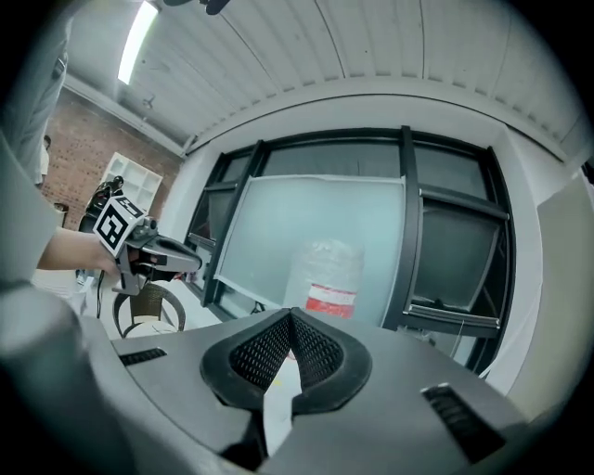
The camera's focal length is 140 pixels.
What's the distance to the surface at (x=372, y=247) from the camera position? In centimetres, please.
I'd estimate 93.7 centimetres.
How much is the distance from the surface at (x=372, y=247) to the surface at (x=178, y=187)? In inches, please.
Straight line: 118.9 inches.
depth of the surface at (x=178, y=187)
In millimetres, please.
2025 millimetres or so.
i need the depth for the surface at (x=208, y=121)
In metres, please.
It's about 1.696 metres away.
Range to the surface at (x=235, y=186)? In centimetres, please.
It's roughly 163.4 centimetres from the lens.
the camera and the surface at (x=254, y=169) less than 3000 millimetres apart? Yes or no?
yes
